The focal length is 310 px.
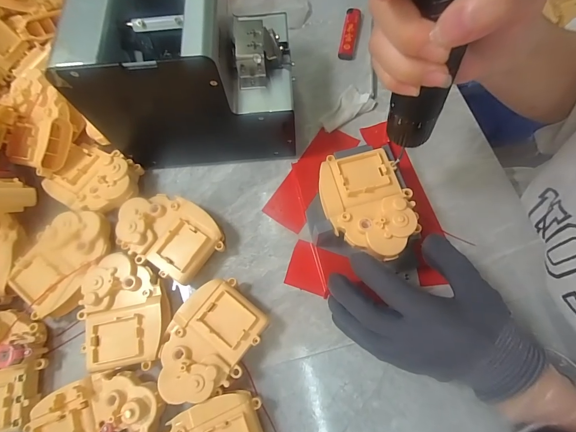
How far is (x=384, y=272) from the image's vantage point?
0.235 metres

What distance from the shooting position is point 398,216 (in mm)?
257

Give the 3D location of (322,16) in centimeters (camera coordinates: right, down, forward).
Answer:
(4.7, -27.3, 42.9)

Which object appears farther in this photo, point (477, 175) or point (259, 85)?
point (477, 175)

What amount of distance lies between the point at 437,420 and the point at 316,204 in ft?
0.704

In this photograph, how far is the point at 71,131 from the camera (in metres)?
0.329

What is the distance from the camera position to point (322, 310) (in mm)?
295

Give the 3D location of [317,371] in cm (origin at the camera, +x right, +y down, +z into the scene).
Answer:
(2.6, 13.8, 27.8)

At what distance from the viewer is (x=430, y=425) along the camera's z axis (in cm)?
25.9

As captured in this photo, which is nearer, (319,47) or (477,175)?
(477,175)

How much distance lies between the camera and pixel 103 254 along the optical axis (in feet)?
0.990

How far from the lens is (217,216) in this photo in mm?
336

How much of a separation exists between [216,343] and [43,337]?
0.547 ft

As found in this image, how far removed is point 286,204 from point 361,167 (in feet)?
0.300

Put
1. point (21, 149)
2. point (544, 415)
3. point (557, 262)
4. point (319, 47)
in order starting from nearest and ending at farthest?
point (544, 415)
point (557, 262)
point (21, 149)
point (319, 47)

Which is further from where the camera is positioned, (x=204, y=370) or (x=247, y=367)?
(x=247, y=367)

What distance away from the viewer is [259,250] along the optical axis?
12.62 inches

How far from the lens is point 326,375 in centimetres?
27.6

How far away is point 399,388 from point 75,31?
1.270 ft

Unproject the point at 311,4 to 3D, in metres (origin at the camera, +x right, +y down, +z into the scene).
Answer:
(0.033, -0.294, 0.435)

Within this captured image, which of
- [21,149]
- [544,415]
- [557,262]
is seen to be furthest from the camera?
[21,149]

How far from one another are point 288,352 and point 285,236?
11.1 centimetres

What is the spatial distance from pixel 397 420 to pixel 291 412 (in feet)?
0.289
